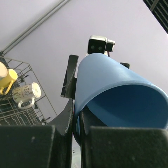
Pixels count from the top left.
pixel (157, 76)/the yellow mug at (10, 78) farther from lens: pixel (157, 76)
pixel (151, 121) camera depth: 14.1 cm
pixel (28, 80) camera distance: 95.0 cm
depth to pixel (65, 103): 90.2 cm
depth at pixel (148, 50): 79.5 cm
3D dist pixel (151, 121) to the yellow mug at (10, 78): 63.5 cm
